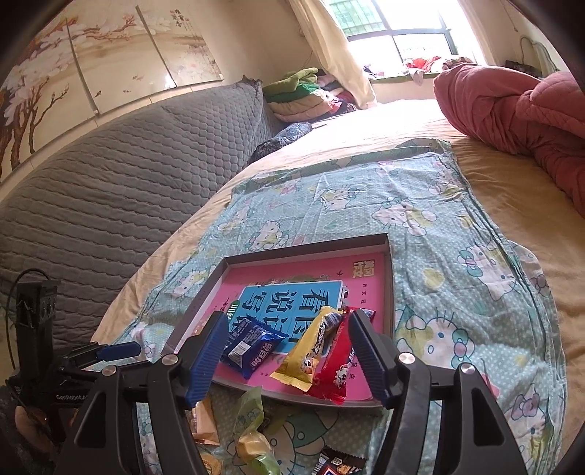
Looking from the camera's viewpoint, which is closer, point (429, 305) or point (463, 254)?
point (429, 305)

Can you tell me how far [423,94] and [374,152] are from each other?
230.3 cm

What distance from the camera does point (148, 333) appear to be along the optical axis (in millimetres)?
363

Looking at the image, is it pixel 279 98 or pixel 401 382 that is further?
pixel 279 98

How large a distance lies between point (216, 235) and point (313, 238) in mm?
305

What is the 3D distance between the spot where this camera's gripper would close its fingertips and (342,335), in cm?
9.3

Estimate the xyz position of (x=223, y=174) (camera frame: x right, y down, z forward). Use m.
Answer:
(-0.333, -0.414, 1.049)

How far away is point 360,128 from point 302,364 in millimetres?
1043

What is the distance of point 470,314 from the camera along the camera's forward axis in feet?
0.591

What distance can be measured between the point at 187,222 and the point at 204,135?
53.9 centimetres

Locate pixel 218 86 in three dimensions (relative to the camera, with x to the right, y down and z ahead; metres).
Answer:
(-0.519, -1.223, 1.221)

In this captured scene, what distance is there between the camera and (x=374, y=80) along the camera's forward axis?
6.094 ft

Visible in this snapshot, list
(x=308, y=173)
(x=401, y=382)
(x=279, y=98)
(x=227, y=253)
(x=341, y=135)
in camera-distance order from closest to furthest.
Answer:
(x=401, y=382)
(x=227, y=253)
(x=308, y=173)
(x=341, y=135)
(x=279, y=98)

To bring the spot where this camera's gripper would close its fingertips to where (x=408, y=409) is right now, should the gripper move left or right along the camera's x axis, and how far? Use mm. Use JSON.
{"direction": "right", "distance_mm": 36}

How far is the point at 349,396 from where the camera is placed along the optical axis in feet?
0.559

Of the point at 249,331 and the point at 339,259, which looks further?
the point at 339,259

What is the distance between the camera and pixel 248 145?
1231 millimetres

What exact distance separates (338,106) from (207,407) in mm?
1955

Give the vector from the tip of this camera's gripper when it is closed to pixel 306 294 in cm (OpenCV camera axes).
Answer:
(2.2, 1.6, 17.5)

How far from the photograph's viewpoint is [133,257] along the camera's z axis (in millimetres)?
632

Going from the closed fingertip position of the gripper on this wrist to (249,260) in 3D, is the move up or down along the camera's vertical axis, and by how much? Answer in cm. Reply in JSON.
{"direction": "up", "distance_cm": 2.9}

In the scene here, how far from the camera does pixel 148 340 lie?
1.108 ft

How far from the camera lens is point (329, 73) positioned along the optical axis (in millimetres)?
1782

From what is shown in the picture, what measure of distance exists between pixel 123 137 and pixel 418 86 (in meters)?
2.780

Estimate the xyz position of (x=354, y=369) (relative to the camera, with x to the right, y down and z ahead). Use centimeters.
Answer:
(6.2, 11.0, 19.2)

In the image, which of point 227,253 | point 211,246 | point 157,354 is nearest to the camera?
point 157,354

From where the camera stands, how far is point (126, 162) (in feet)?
2.070
